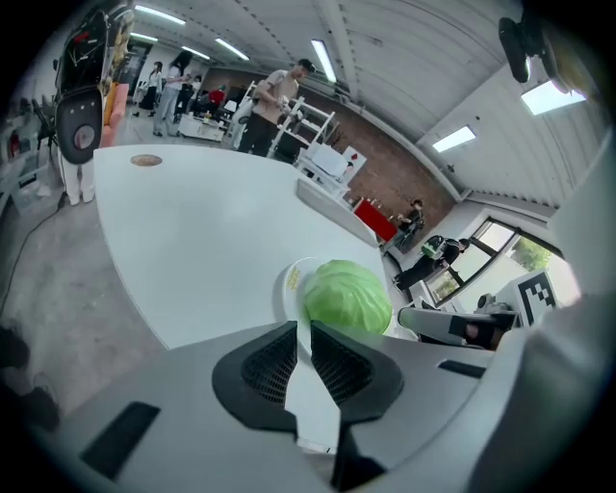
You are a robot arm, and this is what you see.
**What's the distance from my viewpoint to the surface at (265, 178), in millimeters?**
367mm

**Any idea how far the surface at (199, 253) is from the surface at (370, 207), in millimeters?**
3709mm

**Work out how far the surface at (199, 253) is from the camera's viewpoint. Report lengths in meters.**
0.12m

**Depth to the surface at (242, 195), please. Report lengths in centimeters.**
24cm

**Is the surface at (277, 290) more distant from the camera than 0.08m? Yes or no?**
Yes

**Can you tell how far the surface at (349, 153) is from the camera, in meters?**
2.92m

